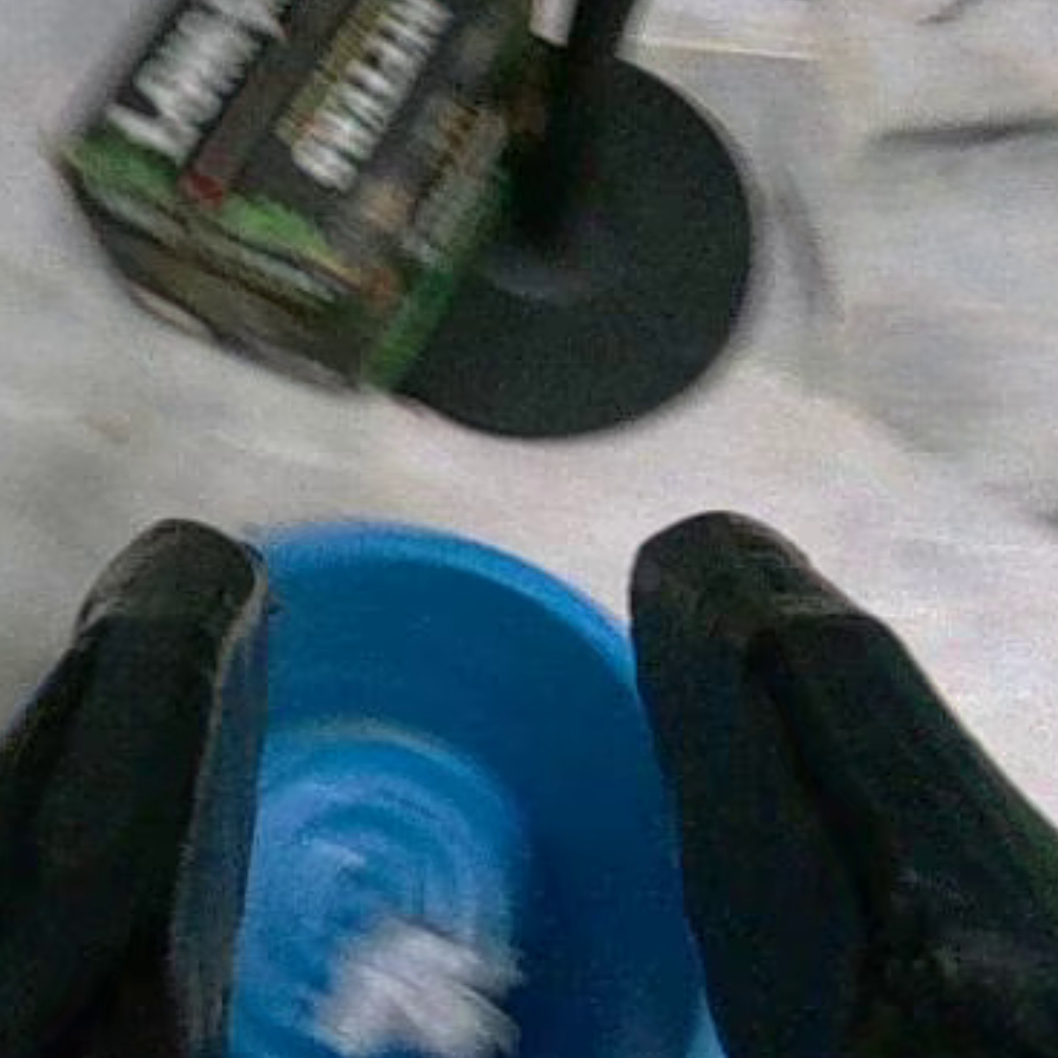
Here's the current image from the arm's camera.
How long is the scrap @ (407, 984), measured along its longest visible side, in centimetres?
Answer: 9.0cm end to end.
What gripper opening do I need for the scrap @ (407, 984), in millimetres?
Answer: Roughly 61mm.
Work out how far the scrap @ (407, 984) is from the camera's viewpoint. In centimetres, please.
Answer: I'd estimate 58.9cm.
